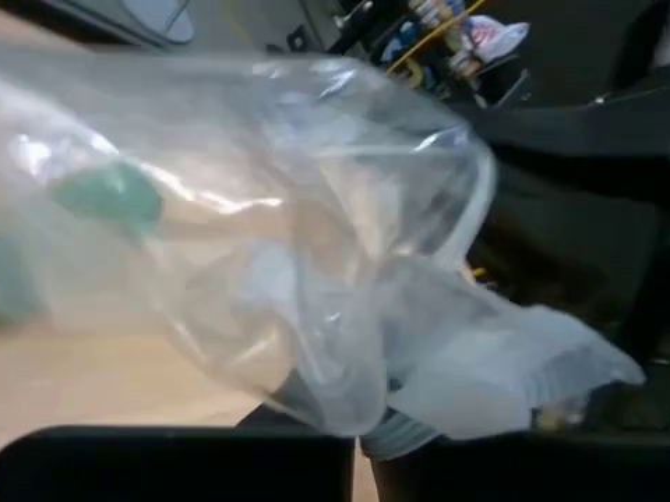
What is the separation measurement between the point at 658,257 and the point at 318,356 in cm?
9.0

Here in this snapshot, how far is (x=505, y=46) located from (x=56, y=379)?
3343mm

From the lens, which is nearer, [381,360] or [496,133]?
[381,360]

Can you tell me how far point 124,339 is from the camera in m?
0.233

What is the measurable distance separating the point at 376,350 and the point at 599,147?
84mm

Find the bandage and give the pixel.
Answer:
(109, 195)

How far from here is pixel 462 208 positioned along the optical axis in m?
0.122

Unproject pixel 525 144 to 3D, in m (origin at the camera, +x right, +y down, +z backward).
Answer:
(0.051, -0.029, -0.126)

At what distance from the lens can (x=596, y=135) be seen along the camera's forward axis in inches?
4.82

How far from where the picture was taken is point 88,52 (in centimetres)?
31.4

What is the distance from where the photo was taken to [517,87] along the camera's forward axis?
8.110 ft

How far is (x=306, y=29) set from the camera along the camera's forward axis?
3.024m

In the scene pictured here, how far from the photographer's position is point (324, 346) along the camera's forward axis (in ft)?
0.275

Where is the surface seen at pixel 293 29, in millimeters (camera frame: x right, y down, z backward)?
(-276, -1457, -2967)

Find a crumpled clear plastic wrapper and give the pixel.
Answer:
(311, 239)

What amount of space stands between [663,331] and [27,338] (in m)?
0.238

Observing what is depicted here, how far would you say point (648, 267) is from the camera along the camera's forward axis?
11.4cm

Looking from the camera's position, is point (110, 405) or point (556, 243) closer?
point (556, 243)

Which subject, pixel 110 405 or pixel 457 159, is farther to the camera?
pixel 110 405
